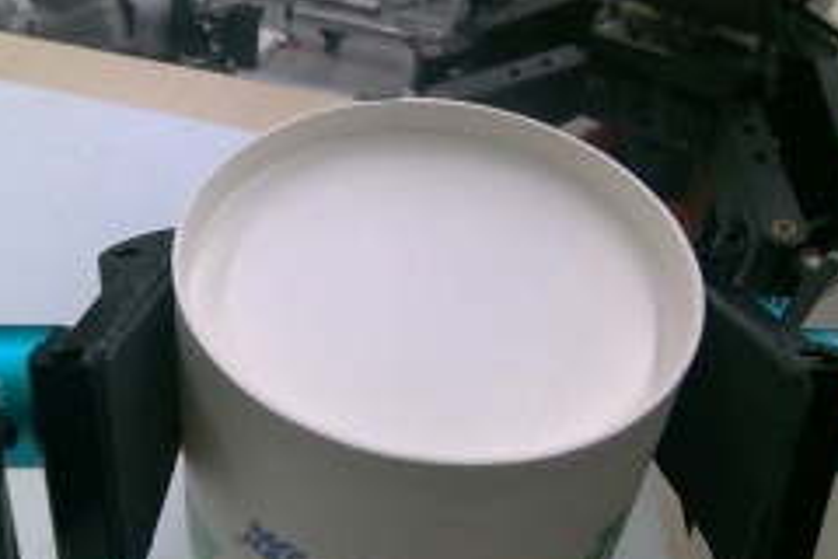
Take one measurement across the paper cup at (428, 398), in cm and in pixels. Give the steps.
Real size ≈ 5.0 cm
Edges: (186, 398), (672, 398)
Size in pixels = 672 - 186 = 486 px
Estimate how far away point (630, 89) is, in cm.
21.0
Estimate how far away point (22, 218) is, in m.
0.368
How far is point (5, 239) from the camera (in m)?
0.354
